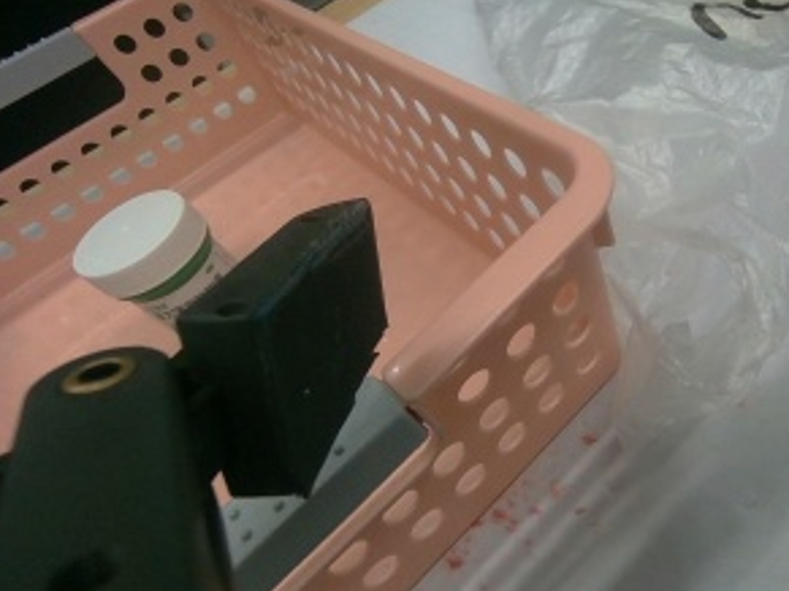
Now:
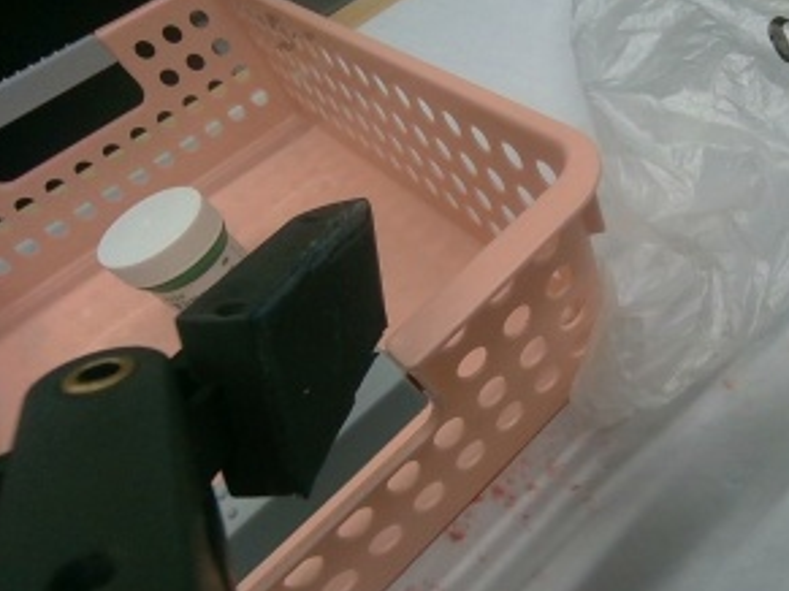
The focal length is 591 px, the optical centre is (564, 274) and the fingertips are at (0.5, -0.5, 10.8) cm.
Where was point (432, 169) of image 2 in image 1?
[428, 172]
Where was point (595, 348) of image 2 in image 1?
[600, 363]
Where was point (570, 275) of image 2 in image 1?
[577, 290]
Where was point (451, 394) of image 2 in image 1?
[452, 421]
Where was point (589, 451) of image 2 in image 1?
[594, 472]
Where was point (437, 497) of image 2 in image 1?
[436, 524]
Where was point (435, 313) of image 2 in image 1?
[436, 338]
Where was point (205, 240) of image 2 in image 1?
[188, 247]
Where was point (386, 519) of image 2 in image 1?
[381, 551]
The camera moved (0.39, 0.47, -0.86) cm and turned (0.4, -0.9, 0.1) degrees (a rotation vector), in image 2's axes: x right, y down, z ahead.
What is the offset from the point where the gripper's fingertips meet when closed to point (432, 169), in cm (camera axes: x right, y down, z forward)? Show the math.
Same point in image 1: (428, 172)
Lens distortion: small
Corrected for the turn = (428, 172) rotated by (-0.4, 0.9, -0.1) degrees = (438, 177)
Shift in y = 177 − 169 = 8 px, too small to triangulate
Depth by eye ≈ 22.8 cm
Right of the camera = (x − centre x) × depth / focal length = (432 − 564) × 22.8 / 591 = -5.1 cm
Down from the camera = (y − centre y) × depth / focal length = (169 − 274) × 22.8 / 591 = -4.1 cm
Offset = (right, down, depth) − fingertips = (-5.1, -4.1, 22.8) − (0.5, -0.5, 10.8) = (-5.6, -3.6, 12.0) cm
Between the fingers? no
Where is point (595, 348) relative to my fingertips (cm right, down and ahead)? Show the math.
Same point in image 1: (600, 363)
Lens distortion: small
Corrected for the turn = (600, 363) rotated by (-0.4, 0.9, -0.1) degrees = (610, 367)
Shift in y = 367 − 348 = 19 px
Pixels from centre = 367 − 274 = 93 px
Depth = (focal length × move down − pixels from centre × move ahead) / shift = (591 × 0.47 − 93 × (-0.86)) / 19 = (277.77 − (-79.98)) / 19 = 357.75 / 19 = 18.8 cm
Right of the camera = (x − centre x) × depth / focal length = (595 − 564) × 18.8 / 591 = 1.0 cm
Down from the camera = (y − centre y) × depth / focal length = (348 − 274) × 18.8 / 591 = 2.4 cm
Offset = (right, down, depth) − fingertips = (1.0, 2.4, 18.8) − (0.5, -0.5, 10.8) = (0.5, 2.9, 8.0) cm
Between the fingers? no
